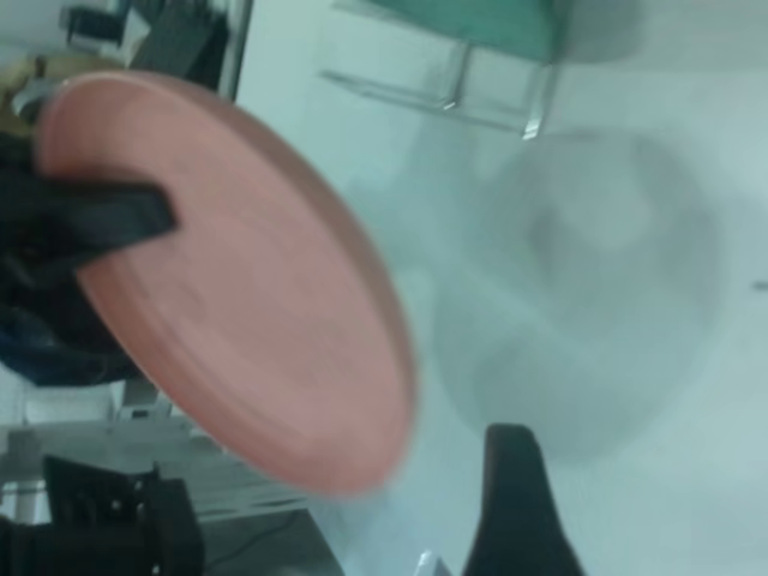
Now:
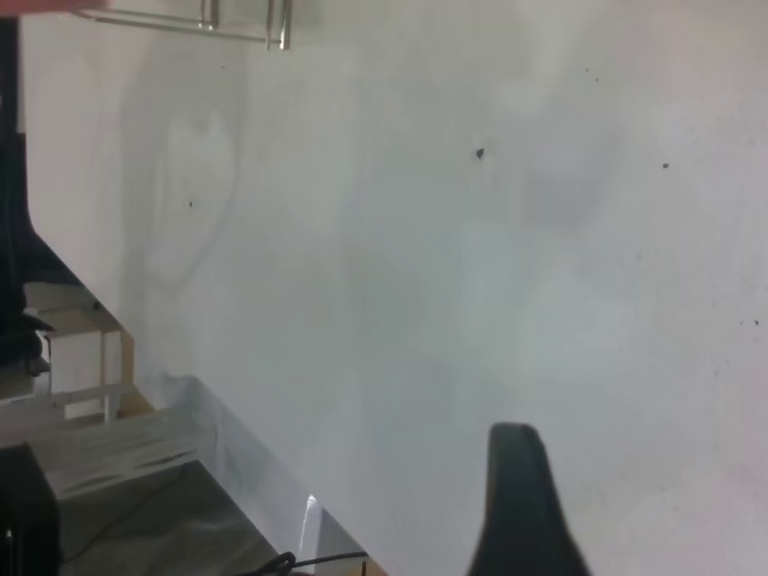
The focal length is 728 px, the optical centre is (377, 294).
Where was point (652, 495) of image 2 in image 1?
out of view
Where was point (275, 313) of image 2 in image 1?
[461, 399]
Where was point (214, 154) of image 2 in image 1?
[418, 227]
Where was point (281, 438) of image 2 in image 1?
[446, 530]
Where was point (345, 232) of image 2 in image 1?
[561, 332]
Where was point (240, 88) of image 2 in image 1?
[460, 168]
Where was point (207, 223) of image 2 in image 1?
[397, 293]
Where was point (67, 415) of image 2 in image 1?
[189, 437]
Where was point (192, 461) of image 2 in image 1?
[301, 509]
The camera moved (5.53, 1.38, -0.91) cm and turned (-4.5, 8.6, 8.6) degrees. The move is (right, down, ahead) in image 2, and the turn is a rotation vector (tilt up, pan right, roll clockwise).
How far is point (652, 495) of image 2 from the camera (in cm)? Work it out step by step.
Same point in image 1: out of view, so can't triangulate
Depth: about 27.1 cm
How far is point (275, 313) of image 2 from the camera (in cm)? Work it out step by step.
Same point in image 1: (461, 399)
Lens distortion: small
With the camera's turn undone = (461, 399) rotated by (4.5, -8.6, -8.6) degrees = (362, 335)
Disparity in x = 362 - 275 = 87 px
Pixels from centre = 362 - 377 = -15 px
Depth = (focal length * move right - pixels from centre * move ahead) / disparity = (728 * 5.53 - (-15) * (-0.91)) / 87 = (4025.84 - 13.65) / 87 = 4012.19 / 87 = 46.1 cm
